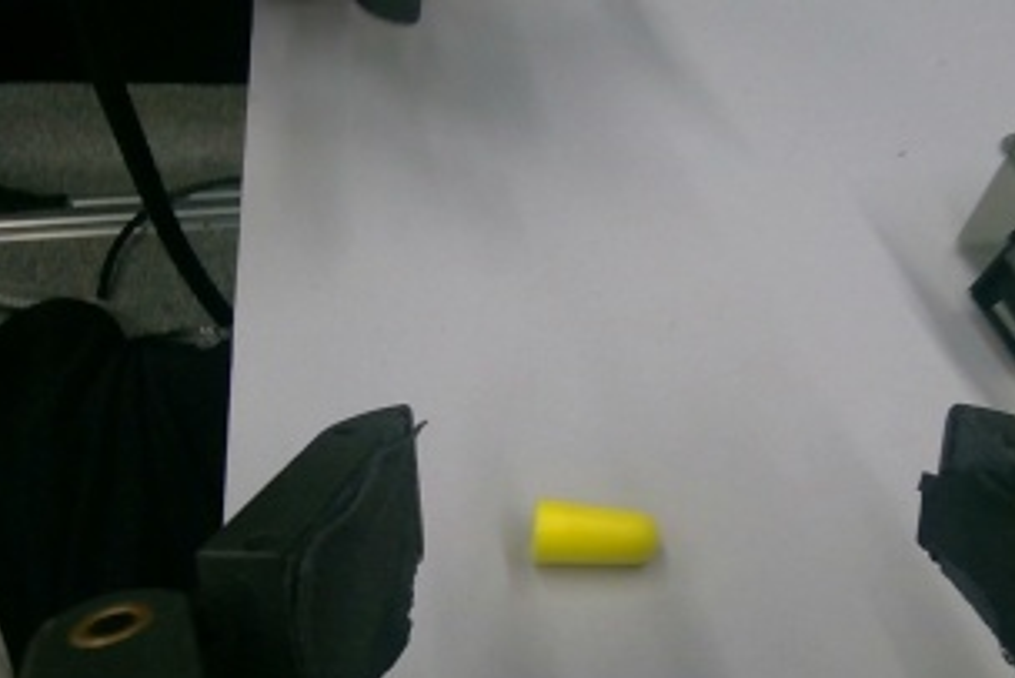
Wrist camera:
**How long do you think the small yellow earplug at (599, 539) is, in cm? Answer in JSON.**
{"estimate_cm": 2.5}

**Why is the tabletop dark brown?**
It isn't; the tabletop is whitish.

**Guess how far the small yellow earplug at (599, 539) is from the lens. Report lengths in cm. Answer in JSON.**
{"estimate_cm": 13.8}

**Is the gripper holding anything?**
No, its jaws are open and empty.

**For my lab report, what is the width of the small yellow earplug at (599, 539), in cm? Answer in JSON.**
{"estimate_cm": 1.2}

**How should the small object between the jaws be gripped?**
Gently, across its narrow sides.

